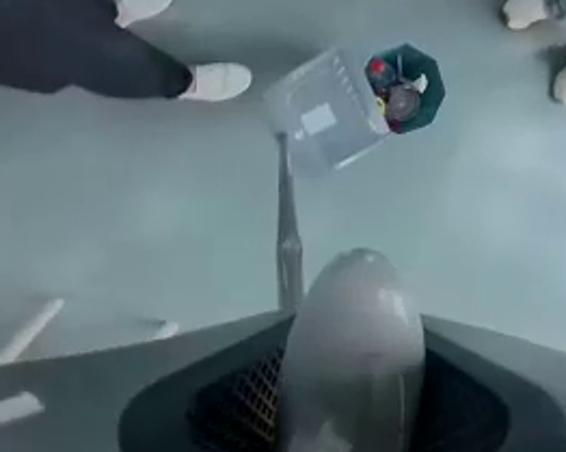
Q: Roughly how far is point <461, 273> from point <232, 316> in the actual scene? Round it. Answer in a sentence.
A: Point <232, 316> lies at a distance from point <461, 273> of about 34 in.
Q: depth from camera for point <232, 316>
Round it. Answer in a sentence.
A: From the viewpoint of this photo, point <232, 316> is 49 in away.
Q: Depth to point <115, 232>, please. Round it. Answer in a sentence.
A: The z-distance from the camera to point <115, 232> is 46 in.
